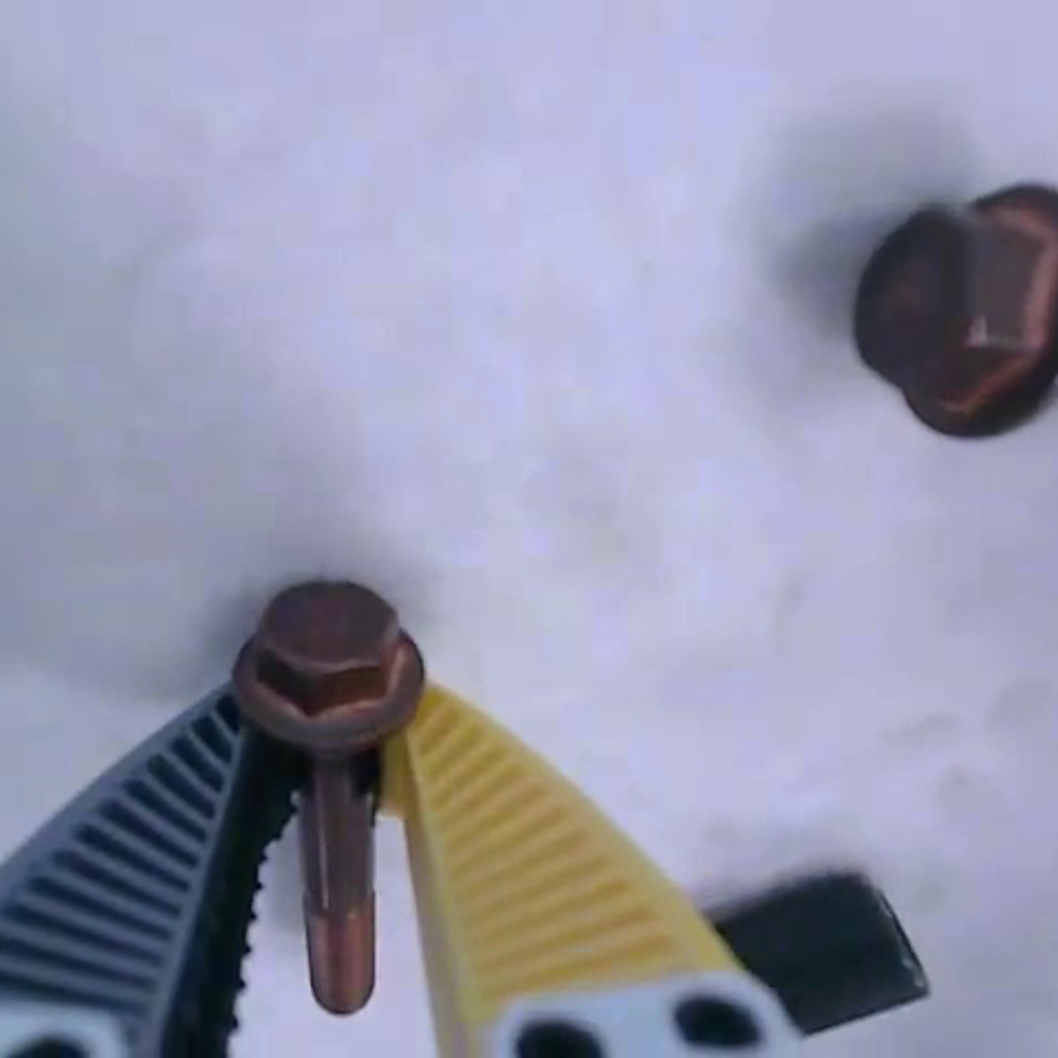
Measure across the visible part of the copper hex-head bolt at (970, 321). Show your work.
Actual size: about 2.0 cm
Edge pixels: (970, 203), (970, 435)
Size in pixels = 435 - 203 = 232 px
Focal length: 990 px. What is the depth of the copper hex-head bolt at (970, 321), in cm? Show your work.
Distance = focal length * actual size / size in pixels = 990 * 2.0 / 232 = 8.5 cm
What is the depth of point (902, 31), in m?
0.082
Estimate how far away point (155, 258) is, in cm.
9.2
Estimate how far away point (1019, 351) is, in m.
0.082
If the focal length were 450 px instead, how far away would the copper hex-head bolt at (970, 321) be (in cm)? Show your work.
Distance = focal length * actual size / size in pixels = 450 * 2.0 / 232 = 3.9 cm
